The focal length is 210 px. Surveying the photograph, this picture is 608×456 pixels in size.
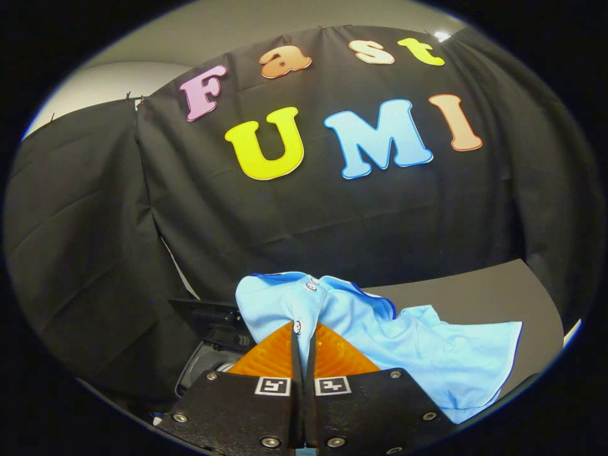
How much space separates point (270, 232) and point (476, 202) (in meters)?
0.921

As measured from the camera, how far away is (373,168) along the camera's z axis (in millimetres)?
733

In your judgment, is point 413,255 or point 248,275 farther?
point 248,275

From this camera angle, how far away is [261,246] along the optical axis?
0.920 meters

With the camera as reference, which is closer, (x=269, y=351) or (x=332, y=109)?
(x=269, y=351)

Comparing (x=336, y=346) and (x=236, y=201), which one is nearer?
(x=336, y=346)

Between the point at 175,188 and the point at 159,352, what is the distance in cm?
90.7

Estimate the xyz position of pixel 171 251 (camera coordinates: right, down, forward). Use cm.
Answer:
(-63.7, 12.0, 84.9)

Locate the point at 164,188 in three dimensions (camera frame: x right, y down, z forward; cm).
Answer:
(-65.0, -21.9, 79.3)

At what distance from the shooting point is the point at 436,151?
2.053ft

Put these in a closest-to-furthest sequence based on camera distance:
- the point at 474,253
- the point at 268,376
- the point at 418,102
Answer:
the point at 268,376 < the point at 418,102 < the point at 474,253

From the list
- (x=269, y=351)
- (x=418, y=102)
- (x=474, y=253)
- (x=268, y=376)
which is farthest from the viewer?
(x=474, y=253)

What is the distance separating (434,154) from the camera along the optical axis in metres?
0.633

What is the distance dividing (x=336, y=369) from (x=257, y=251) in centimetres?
88.2

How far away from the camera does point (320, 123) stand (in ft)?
2.357

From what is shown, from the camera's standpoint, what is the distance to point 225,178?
2.725 feet

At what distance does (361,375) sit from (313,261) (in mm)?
867

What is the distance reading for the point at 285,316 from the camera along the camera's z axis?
0.463 ft

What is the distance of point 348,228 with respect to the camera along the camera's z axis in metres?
0.847

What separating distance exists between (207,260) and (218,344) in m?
0.516

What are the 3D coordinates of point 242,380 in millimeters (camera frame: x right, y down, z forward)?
(-26, 71, 59)

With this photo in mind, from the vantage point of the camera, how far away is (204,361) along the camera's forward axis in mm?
458

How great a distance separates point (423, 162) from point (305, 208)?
0.523 m
